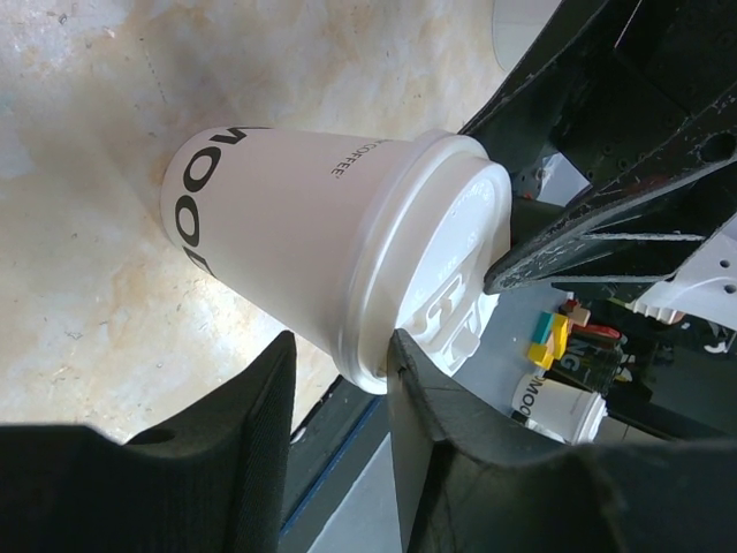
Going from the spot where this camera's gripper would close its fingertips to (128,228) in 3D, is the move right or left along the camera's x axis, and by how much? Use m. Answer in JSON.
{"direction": "left", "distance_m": 0.086}

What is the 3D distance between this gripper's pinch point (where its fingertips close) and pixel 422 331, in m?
0.026

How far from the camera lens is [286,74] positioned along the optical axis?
0.231m

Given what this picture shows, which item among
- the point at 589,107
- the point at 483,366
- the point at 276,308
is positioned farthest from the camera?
the point at 483,366

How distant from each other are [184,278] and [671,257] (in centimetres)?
20.2

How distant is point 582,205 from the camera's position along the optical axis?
0.168 metres

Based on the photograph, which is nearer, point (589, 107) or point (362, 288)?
point (362, 288)

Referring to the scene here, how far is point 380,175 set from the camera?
138mm

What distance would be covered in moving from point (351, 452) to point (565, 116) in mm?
302

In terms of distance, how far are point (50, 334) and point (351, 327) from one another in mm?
123

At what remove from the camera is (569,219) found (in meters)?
0.169

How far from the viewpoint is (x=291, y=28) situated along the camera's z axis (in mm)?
226

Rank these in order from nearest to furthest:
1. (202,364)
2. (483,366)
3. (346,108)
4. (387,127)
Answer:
1. (202,364)
2. (346,108)
3. (387,127)
4. (483,366)

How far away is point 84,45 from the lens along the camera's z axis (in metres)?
0.157

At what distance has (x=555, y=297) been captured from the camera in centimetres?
83.2

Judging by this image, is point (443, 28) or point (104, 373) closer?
point (104, 373)

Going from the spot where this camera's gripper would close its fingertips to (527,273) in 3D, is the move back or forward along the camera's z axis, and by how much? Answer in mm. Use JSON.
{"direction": "forward", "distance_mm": 35}

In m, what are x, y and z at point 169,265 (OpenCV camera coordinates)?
(-0.087, -0.005, 0.212)

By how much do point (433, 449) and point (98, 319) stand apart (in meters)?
0.171

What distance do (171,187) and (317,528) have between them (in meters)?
0.324

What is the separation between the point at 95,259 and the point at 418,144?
0.425ft

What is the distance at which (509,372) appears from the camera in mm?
751

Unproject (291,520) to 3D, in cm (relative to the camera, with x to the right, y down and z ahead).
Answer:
(-5.7, 18.1, 36.6)

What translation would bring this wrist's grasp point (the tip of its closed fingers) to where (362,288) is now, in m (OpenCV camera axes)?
(0.007, -0.016, -0.018)

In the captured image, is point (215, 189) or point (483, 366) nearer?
point (215, 189)

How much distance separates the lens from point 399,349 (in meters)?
0.125

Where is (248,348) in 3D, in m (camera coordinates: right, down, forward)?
(-0.067, 0.040, 0.272)
